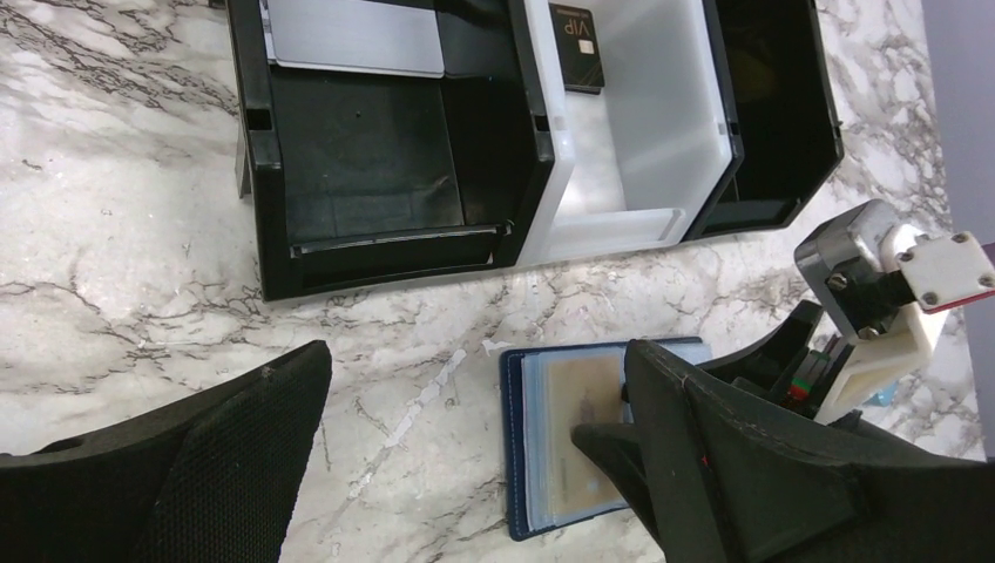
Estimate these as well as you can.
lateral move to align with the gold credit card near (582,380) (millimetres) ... right by 55
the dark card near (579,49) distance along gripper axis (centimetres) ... 25
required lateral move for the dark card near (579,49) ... right
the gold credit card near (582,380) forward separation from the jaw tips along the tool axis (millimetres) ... 69
